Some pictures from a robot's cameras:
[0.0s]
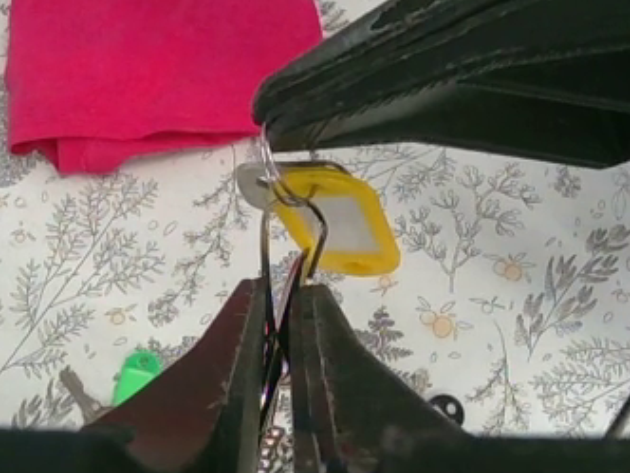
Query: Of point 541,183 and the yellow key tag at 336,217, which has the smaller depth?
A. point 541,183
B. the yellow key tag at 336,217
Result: B
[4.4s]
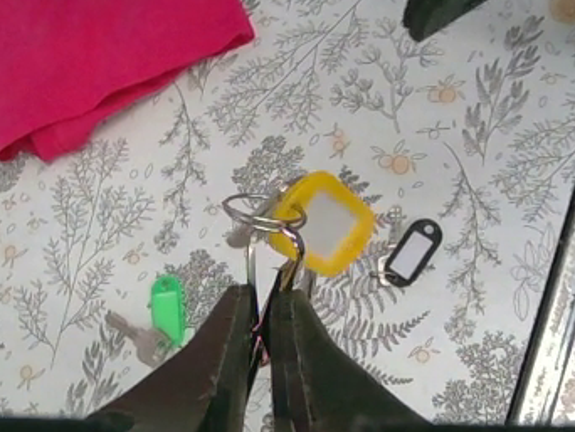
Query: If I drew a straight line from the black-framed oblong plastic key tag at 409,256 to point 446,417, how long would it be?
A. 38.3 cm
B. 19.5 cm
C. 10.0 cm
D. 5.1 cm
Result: C
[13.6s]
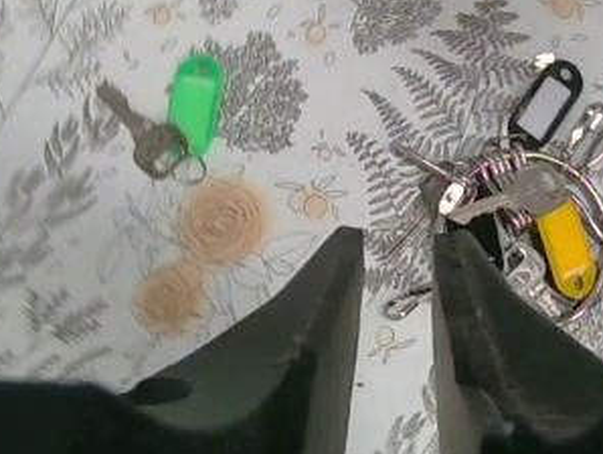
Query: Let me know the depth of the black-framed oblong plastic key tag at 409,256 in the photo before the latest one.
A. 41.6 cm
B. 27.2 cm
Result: A
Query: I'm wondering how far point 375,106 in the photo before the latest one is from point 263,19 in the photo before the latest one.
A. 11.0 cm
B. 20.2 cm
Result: A
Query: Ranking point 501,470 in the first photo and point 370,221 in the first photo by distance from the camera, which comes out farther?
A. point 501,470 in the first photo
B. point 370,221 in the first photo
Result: B
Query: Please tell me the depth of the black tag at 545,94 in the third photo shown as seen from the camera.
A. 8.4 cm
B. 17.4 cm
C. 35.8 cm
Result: C
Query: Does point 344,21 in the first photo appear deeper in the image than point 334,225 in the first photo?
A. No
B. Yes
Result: B
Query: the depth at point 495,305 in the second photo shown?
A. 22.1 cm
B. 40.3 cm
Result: B
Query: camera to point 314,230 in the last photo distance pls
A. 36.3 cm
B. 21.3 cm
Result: A
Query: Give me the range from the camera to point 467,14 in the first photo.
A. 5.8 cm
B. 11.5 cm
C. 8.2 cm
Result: B
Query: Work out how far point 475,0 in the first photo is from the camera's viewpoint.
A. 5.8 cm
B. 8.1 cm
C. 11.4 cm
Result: C
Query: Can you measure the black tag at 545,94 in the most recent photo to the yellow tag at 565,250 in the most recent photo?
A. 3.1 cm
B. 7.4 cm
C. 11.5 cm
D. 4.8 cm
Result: B
